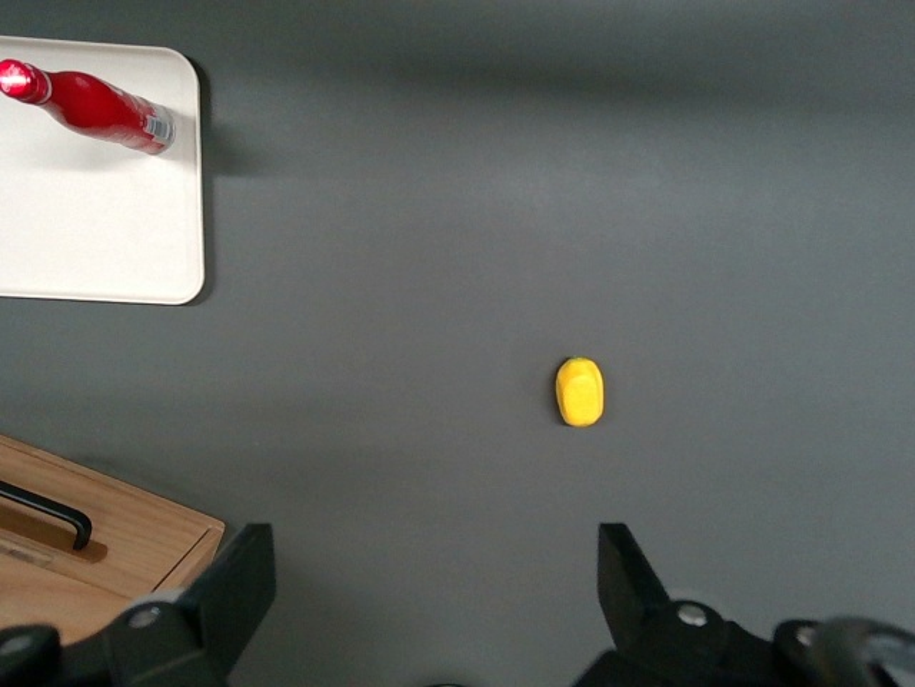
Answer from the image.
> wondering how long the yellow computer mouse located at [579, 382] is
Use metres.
about 0.076 metres
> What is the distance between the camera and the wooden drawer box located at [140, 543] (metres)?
about 0.575 metres
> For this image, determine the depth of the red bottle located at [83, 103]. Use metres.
about 0.452 metres
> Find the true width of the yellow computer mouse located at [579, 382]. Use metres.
about 0.051 metres
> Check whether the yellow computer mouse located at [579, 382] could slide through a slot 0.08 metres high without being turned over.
yes
